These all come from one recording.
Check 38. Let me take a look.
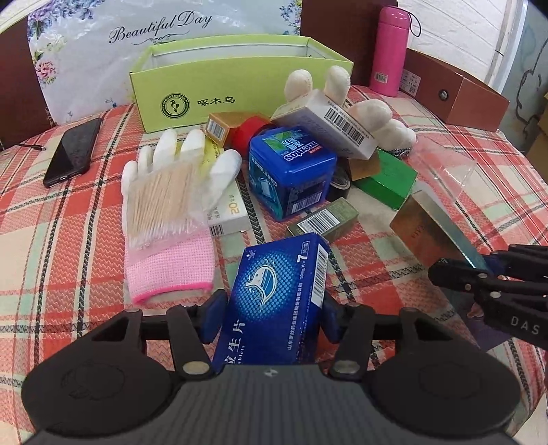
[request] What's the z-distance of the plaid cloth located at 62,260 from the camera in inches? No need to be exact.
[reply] About 7in
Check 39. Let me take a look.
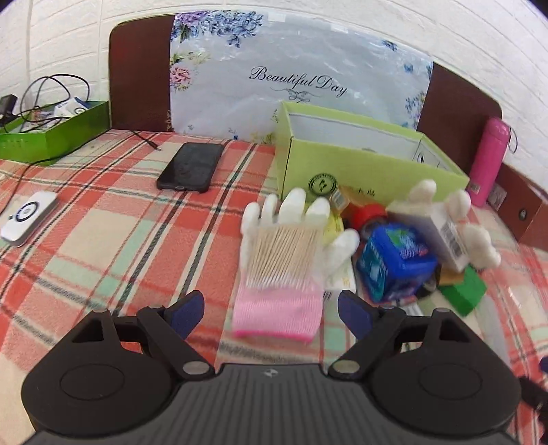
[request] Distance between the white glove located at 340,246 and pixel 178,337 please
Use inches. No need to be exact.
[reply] About 7in
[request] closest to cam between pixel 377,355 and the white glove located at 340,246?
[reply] Pixel 377,355
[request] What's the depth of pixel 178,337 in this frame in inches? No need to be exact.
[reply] About 3in
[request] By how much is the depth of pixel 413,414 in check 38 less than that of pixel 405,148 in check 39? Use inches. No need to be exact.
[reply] 15in
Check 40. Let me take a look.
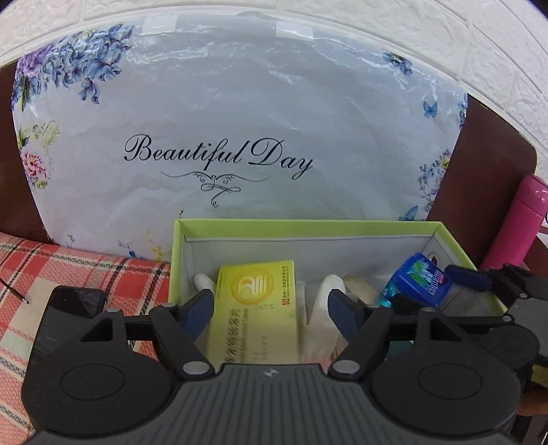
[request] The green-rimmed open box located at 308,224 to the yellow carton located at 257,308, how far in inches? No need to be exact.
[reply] About 3in
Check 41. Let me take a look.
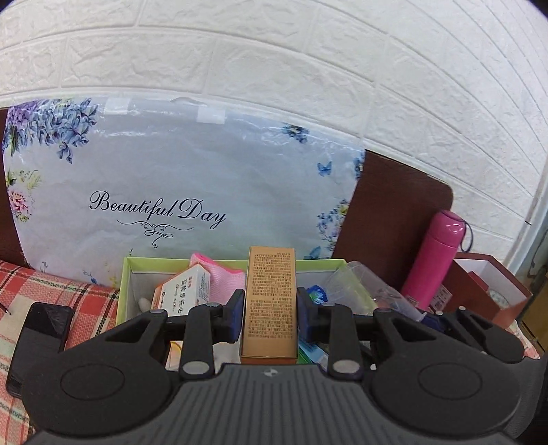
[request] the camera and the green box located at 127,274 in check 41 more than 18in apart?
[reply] No
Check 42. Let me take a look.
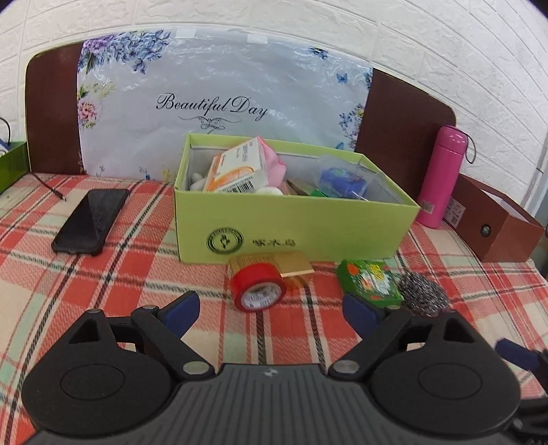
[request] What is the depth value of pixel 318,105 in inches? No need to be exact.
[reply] About 14in
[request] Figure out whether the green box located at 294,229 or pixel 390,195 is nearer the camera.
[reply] The green box located at 294,229
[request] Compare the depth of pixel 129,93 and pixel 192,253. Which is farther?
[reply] Pixel 129,93
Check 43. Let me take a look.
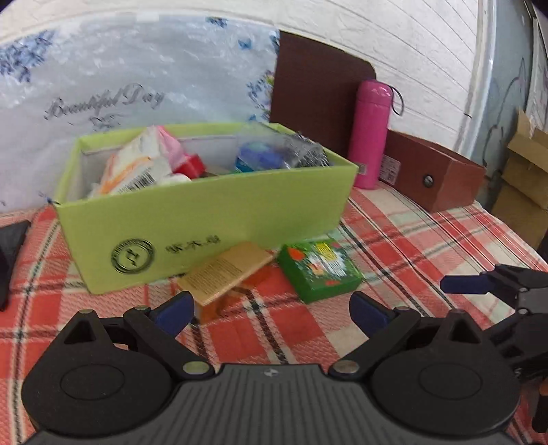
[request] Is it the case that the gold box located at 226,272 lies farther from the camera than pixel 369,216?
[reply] No
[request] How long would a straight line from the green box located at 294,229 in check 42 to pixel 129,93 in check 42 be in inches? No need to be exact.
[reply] About 13in
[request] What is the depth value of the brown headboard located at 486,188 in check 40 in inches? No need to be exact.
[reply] About 9in
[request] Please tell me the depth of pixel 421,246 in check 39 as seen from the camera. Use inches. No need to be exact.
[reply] About 8in
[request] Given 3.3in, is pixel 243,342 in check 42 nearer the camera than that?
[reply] No
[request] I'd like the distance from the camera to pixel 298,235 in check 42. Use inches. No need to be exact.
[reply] About 10in
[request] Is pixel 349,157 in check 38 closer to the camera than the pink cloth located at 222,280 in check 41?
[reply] Yes
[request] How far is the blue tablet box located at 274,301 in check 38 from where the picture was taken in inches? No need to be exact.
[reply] About 5in
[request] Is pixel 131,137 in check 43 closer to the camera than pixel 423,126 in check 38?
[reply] Yes
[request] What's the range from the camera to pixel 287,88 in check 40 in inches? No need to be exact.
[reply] About 7in
